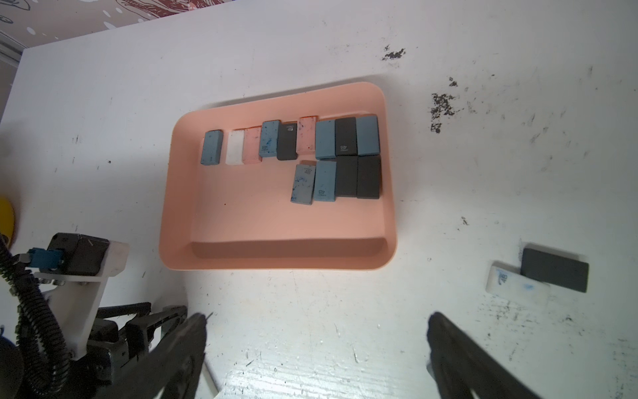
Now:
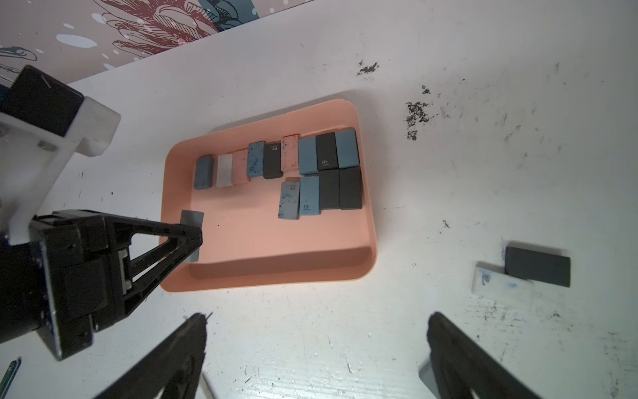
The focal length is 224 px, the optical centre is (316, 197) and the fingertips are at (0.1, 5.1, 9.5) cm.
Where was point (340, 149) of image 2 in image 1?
[360, 135]
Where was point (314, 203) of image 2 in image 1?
[330, 189]
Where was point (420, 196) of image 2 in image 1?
[440, 191]
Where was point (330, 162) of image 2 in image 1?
[349, 148]
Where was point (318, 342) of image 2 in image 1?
[324, 330]
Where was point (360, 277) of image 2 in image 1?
[373, 268]
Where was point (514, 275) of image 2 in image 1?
[531, 277]
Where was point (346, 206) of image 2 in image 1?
[363, 195]
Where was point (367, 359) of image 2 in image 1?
[374, 350]
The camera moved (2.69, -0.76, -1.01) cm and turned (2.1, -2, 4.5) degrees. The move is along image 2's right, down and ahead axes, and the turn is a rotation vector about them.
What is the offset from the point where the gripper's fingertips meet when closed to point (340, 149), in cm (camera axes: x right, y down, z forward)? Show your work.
In image 1: (360, 135)
Lens distortion: small
Corrected for the turn = (360, 135) rotated by (-2.1, 2, -4.5) degrees = (363, 140)
Parallax in x = 363 - 340 = 23 px
Pixels from centre = 363 - 316 = 47 px
Depth = (focal length * move right - pixels from centre * move ahead) / parallax = (224 * 2.69 - 47 * (-1.01)) / 23 = (602.56 - (-47.47)) / 23 = 650.03 / 23 = 28.3 cm
Right of the camera: about 3.0 cm
Down from the camera: about -5.7 cm
From the fingertips = (right, down, depth) - fingertips = (3.0, -5.7, 28.3) - (0.1, 5.1, 9.5) = (2.9, -10.8, 18.8) cm
Between the fingers? no
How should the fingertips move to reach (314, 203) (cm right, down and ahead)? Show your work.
In image 1: (330, 189)
Lens distortion: small
Corrected for the turn = (330, 189) rotated by (-2.1, 2, -4.5) degrees = (337, 196)
Parallax in x = 337 - 314 = 23 px
Pixels from centre = 337 - 316 = 21 px
Depth = (focal length * move right - pixels from centre * move ahead) / parallax = (224 * 2.69 - 21 * (-1.01)) / 23 = (602.56 - (-21.21)) / 23 = 623.77 / 23 = 27.1 cm
Right of the camera = (x - centre x) * depth / focal length = (314 - 316) * 27.1 / 224 = -0.2 cm
Down from the camera = (y - centre y) * depth / focal length = (203 - 197) * 27.1 / 224 = 0.7 cm
From the fingertips = (right, down, depth) - fingertips = (-0.2, 0.7, 27.1) - (0.1, 5.1, 9.5) = (-0.3, -4.4, 17.6) cm
Between the fingers? no
